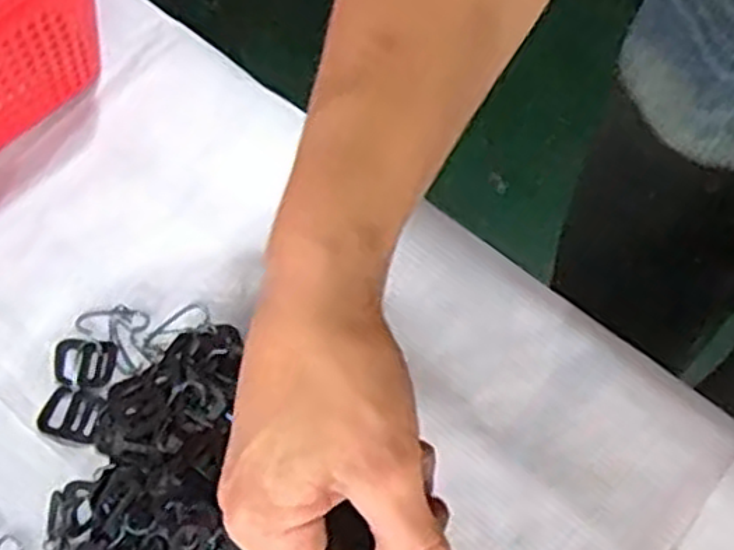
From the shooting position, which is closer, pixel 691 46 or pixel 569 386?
pixel 569 386

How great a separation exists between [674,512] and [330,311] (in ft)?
0.83

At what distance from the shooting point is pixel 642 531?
0.43m

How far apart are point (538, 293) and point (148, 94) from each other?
250 millimetres

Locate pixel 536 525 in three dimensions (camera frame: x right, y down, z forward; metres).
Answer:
(0.079, 0.118, 0.427)

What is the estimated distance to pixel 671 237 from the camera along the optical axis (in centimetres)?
68.7

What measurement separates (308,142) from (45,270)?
0.832 feet

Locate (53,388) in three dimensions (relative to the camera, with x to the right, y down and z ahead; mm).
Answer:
(-159, 57, 451)

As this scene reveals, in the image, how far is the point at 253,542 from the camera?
26.0 cm

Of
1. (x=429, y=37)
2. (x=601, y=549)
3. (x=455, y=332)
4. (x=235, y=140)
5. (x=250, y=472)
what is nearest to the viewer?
(x=250, y=472)

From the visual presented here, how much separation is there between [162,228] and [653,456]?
278mm

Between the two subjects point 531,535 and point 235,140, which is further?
point 235,140

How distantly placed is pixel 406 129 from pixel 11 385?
0.906 ft

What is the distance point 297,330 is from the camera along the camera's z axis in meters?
0.26

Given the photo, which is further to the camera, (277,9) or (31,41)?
(277,9)

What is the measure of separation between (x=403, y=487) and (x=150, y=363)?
0.783ft

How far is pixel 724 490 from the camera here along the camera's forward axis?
0.44 meters

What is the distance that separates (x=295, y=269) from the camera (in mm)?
263

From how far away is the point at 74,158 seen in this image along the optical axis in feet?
1.67

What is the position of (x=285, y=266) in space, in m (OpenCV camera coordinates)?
(-0.024, -0.002, 0.265)

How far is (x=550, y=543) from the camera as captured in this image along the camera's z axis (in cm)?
42.3

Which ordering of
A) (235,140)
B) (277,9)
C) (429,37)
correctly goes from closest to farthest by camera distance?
1. (429,37)
2. (235,140)
3. (277,9)

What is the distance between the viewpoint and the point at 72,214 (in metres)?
0.49
